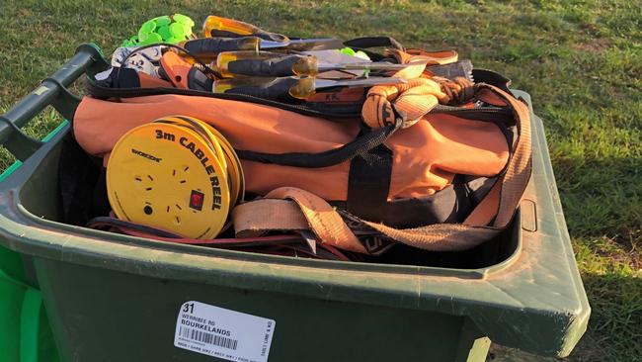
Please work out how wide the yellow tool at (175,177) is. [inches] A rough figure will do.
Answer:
About 7 inches.
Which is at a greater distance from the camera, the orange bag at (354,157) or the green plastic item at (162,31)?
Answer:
The green plastic item.
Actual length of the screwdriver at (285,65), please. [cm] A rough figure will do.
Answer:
About 25 centimetres.
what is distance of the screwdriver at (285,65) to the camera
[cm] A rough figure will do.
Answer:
About 131 centimetres.
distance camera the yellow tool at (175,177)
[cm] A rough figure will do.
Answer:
About 117 centimetres.
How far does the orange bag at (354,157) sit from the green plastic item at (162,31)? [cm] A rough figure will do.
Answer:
About 58 centimetres.
